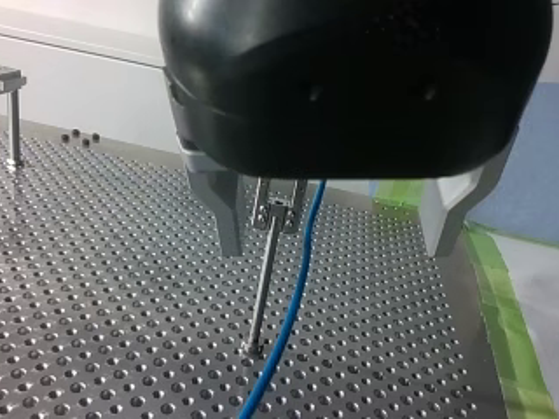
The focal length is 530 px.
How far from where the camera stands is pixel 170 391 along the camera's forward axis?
35.5 cm

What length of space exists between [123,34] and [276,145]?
4.557 feet

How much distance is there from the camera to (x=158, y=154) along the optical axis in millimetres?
774

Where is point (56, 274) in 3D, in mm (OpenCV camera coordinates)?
(-189, 56, 457)

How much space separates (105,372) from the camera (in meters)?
0.362

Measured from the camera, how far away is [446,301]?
1.736 ft

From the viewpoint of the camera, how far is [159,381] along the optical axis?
362 millimetres

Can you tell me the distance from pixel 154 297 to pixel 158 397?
4.52 inches

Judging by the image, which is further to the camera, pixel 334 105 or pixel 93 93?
pixel 93 93

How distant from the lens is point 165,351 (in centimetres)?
39.1

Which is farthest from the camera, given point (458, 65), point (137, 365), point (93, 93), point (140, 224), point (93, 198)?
point (93, 93)

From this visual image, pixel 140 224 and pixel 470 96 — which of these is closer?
pixel 470 96

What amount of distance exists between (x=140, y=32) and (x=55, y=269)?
3.487 ft

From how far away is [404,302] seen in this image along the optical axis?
0.513 m

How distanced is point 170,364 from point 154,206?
26.7 centimetres

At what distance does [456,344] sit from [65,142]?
57.7cm

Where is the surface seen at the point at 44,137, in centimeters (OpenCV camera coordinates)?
(-32.7, -10.1, 75.5)

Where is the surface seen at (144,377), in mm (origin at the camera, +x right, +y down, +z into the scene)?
(-92, 115, 363)

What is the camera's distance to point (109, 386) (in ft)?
1.151

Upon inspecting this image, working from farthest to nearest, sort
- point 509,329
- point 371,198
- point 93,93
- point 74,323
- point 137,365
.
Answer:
point 93,93 → point 371,198 → point 509,329 → point 74,323 → point 137,365

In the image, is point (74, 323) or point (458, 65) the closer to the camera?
point (458, 65)

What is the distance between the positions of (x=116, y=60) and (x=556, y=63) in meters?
1.017

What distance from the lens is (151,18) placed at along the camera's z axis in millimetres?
1367
